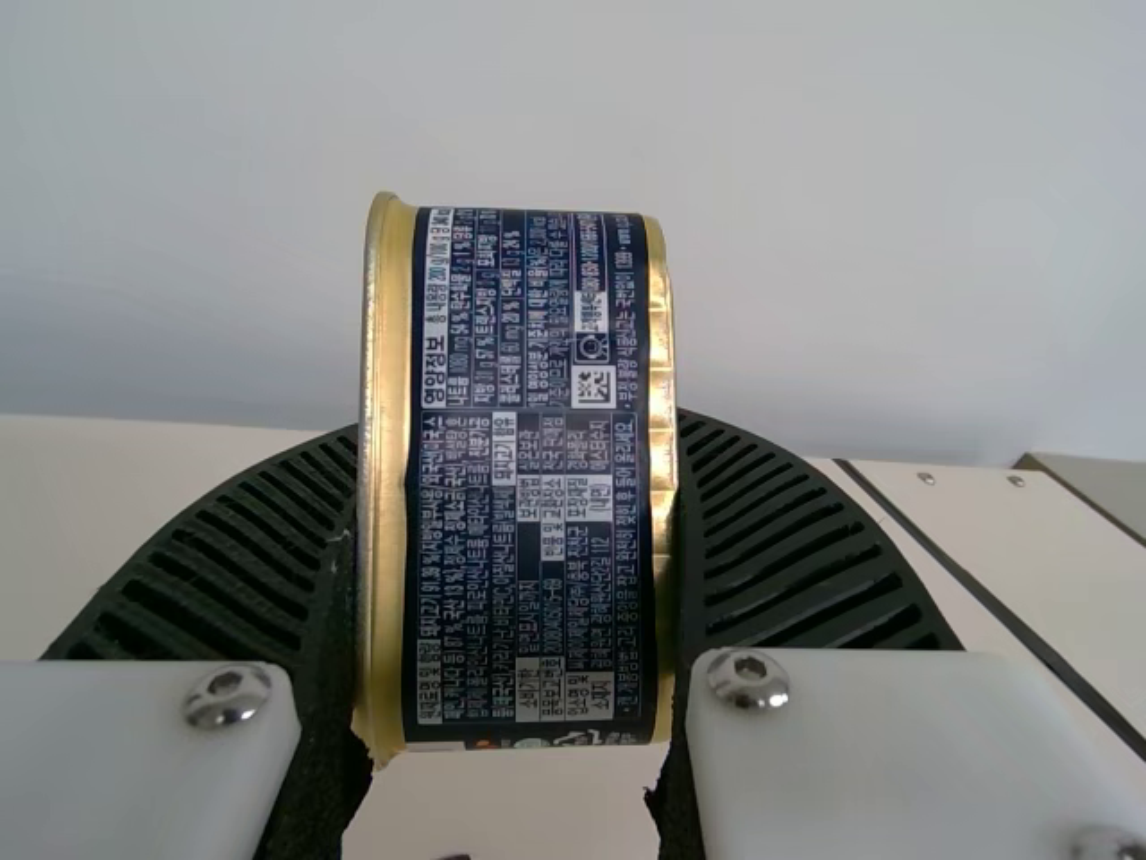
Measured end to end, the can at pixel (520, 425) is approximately 7.9 cm.
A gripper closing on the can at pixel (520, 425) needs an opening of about 4.6 cm.
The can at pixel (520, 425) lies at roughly 10.2 cm from the camera.
